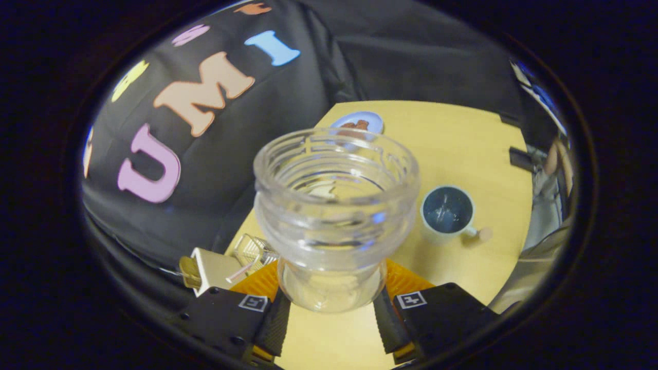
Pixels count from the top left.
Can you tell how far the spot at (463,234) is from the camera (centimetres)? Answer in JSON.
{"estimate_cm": 20.0}

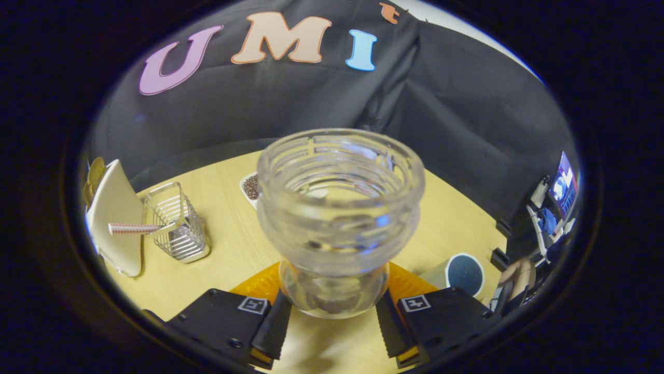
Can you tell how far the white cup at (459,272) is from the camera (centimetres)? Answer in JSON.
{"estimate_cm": 15.9}

